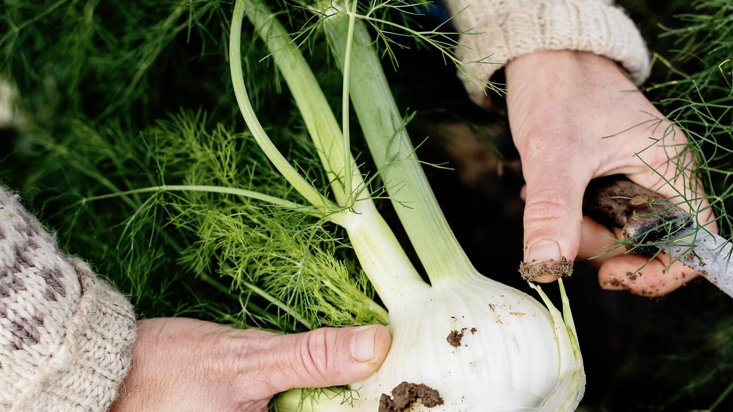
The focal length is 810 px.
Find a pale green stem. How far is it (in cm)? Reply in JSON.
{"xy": [394, 151], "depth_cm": 42.4}
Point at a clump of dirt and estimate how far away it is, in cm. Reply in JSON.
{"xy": [405, 402], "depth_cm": 37.5}
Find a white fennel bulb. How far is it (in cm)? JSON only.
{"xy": [451, 410], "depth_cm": 37.1}
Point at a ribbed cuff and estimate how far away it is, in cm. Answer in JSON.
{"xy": [59, 393], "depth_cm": 36.8}
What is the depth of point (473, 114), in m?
0.530
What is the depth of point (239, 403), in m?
0.413
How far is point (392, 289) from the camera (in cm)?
41.2
